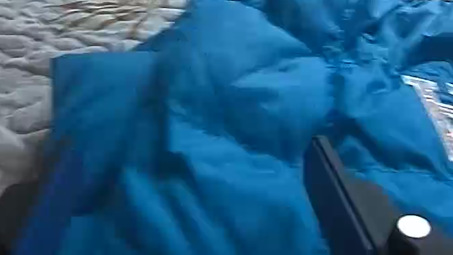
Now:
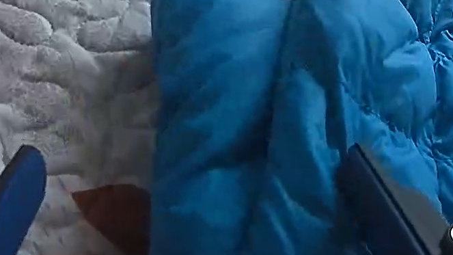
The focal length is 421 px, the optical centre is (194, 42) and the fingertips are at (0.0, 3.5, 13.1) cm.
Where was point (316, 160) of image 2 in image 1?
[136, 198]
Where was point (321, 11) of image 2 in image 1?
[166, 54]
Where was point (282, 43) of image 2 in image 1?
[140, 93]
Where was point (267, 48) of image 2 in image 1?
[129, 100]
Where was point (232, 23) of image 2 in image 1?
[99, 87]
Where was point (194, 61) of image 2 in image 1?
[64, 129]
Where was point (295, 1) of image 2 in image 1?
[159, 51]
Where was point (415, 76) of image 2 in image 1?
[271, 99]
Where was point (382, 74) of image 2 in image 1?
[230, 99]
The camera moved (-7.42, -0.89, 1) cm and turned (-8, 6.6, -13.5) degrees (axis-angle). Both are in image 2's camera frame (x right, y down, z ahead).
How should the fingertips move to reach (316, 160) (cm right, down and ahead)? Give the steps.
Same point in image 1: (136, 198)
Lens distortion: large, but it mostly cancels out here
Without the rotation = (136, 198) rotated by (8, -6.6, 13.5) degrees = (61, 115)
Parallax in x = 61 − 316 = -255 px
Pixels from centre = 61 − 194 = -133 px
Depth = (focal length × move right − pixels from centre × move ahead) / parallax = (421 × (-7.42) − (-133) × 1) / (-255) = (-3123.82 − (-133)) / (-255) = -2990.82 / (-255) = 11.7 cm
Right of the camera ≈ 3.6 cm
Down from the camera ≈ 3.5 cm
From the fingertips = (right, down, depth) − fingertips = (3.6, 3.5, 11.7) − (0.0, 3.5, 13.1) = (3.6, 0.0, -1.4) cm
Between the fingers? maybe
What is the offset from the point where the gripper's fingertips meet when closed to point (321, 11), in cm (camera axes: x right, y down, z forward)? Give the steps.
Same point in image 1: (166, 54)
Lens distortion: small
Without the rotation = (166, 54) rotated by (8, -6.6, 13.5) degrees = (122, -18)
Parallax in x = 122 − 321 = -199 px
Pixels from centre = 122 − 194 = -72 px
Depth = (focal length × move right − pixels from centre × move ahead) / parallax = (421 × (-7.42) − (-72) × 1) / (-199) = (-3123.82 − (-72)) / (-199) = -3051.82 / (-199) = 15.3 cm
Right of the camera ≈ 4.8 cm
Down from the camera ≈ -1.1 cm
From the fingertips = (right, down, depth) − fingertips = (4.8, -1.1, 15.3) − (0.0, 3.5, 13.1) = (4.8, -4.6, 2.2) cm
Between the fingers? no
